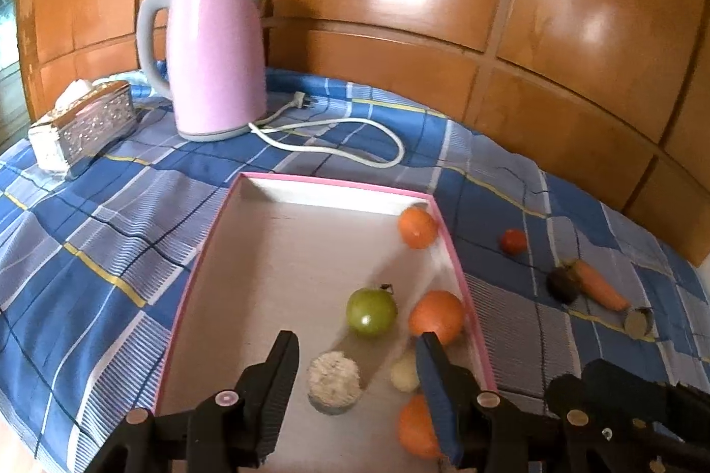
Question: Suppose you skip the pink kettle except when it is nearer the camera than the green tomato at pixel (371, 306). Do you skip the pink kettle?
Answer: yes

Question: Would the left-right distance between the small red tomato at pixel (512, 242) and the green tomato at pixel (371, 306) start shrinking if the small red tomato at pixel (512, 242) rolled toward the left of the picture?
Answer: yes

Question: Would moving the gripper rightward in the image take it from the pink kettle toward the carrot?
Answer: yes

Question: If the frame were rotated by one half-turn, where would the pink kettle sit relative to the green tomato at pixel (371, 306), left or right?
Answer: right

